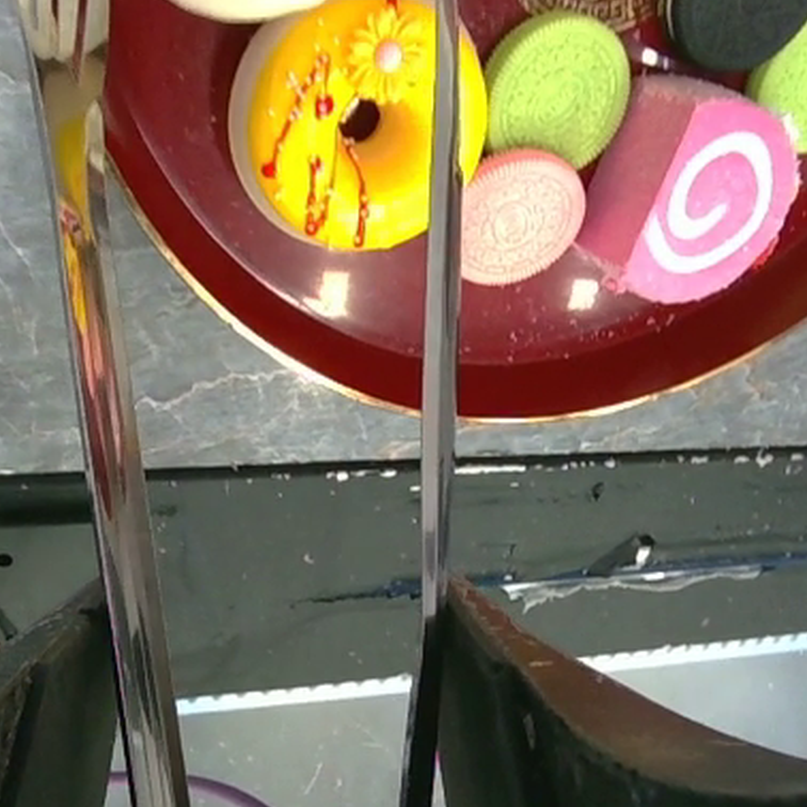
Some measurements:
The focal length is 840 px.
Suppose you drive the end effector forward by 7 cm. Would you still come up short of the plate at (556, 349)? Yes.
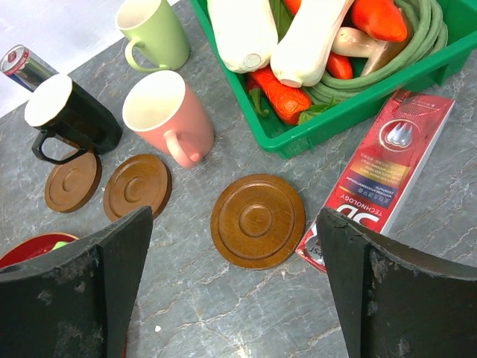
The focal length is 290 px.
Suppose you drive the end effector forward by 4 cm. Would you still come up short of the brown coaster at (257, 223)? Yes.
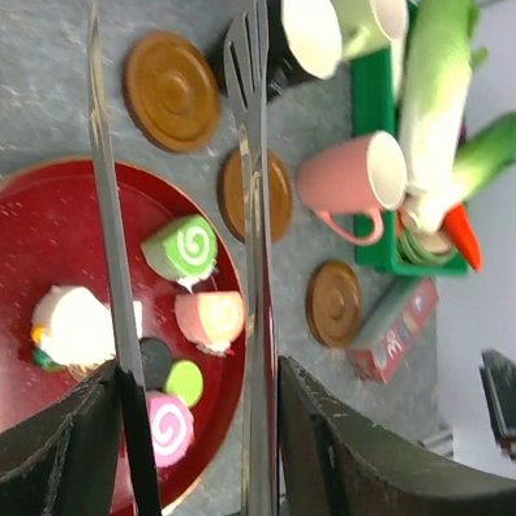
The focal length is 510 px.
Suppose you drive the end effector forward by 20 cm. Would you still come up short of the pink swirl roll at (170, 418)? No.
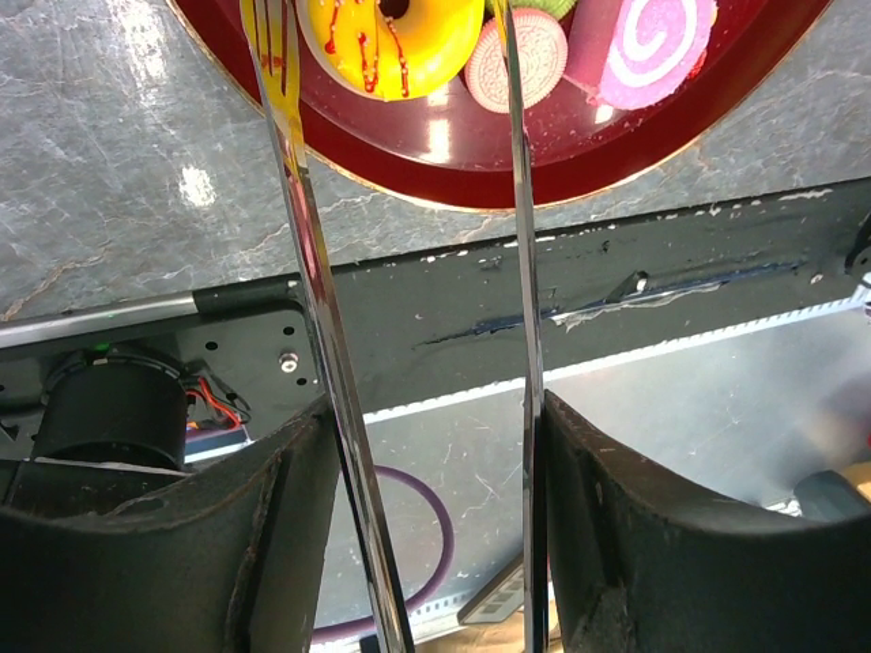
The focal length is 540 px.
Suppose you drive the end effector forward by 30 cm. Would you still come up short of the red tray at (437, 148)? No.
